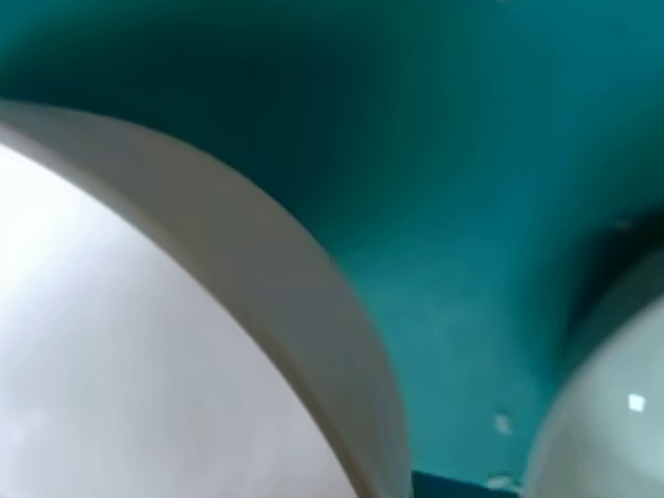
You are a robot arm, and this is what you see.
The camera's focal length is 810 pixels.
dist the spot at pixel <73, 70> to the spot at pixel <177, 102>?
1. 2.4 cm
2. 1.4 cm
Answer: 1. 2.4 cm
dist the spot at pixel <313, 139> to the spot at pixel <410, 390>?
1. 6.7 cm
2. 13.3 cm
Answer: 1. 6.7 cm
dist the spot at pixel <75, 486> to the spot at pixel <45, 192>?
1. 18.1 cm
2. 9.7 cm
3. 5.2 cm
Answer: 3. 5.2 cm
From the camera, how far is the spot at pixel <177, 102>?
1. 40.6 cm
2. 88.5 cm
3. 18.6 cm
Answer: 3. 18.6 cm
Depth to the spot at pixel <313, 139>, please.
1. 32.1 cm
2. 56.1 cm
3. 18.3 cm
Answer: 3. 18.3 cm
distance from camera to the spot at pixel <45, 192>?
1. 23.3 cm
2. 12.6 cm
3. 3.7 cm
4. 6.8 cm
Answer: 2. 12.6 cm
